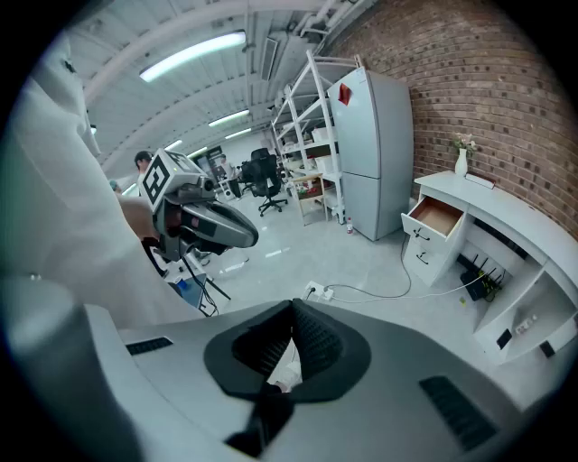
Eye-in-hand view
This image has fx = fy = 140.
Q: Given the shelving located at column 307, row 136 and the spot at column 248, row 124, return the one closer to the camera.
A: Pretty sure it's the shelving located at column 307, row 136.
Q: For this image, determine the depth of the spot at column 296, row 244.
A: About 1.80 metres.
